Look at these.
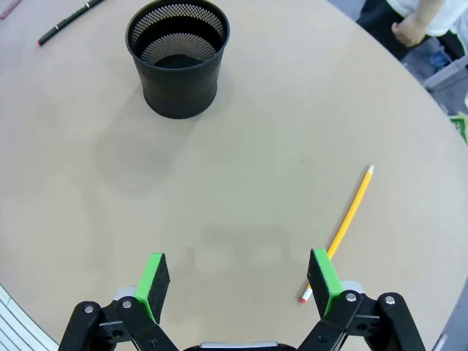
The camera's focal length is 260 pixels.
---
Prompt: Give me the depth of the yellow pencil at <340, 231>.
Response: 27.8 centimetres

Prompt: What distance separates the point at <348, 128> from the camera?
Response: 30.3 centimetres

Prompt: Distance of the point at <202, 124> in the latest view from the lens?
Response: 27.5 centimetres

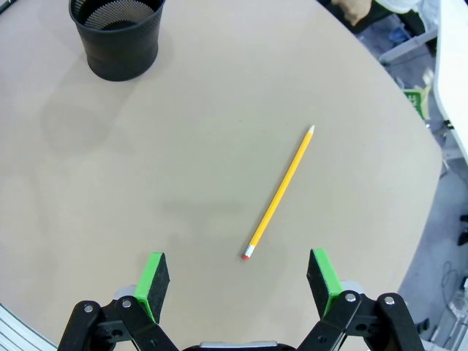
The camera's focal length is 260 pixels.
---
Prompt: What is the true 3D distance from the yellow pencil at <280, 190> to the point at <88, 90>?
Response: 24.1 centimetres

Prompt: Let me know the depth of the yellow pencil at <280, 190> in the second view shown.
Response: 29.9 centimetres

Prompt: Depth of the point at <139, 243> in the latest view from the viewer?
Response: 25.4 centimetres

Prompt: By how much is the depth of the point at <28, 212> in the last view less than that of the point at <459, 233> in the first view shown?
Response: 10.2 centimetres

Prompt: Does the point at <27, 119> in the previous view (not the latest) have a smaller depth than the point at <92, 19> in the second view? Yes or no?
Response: No

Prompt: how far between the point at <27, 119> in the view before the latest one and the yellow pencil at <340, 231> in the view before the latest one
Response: 39.2 centimetres

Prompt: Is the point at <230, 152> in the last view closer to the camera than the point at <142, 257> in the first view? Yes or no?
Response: No

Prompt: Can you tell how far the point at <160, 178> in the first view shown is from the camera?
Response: 26.1 centimetres

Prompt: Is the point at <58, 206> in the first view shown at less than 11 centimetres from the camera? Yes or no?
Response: No

